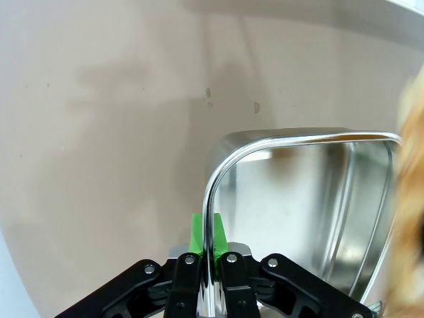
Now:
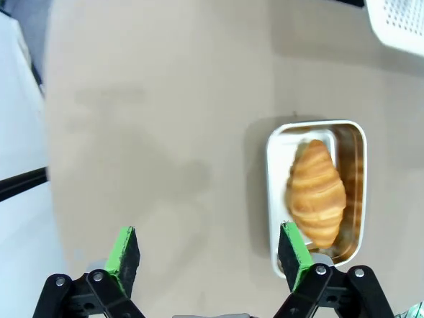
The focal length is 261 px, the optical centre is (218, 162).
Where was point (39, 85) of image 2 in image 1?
hidden
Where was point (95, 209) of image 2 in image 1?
[24, 206]
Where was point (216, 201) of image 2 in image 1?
[128, 194]
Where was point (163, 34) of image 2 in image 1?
[65, 27]
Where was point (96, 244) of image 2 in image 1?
[30, 238]
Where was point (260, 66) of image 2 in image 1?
[164, 46]
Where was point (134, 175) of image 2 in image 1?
[50, 171]
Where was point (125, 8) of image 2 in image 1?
[33, 8]
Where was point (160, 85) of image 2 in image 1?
[64, 80]
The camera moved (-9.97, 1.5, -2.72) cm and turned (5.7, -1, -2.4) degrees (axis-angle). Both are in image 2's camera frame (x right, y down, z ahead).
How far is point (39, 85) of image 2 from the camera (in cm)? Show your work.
In image 1: hidden, so can't triangulate
Depth ≈ 107.8 cm
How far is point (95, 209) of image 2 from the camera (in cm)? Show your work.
In image 1: (24, 206)
Lens distortion: too large to triangulate
Depth ≈ 30.0 cm
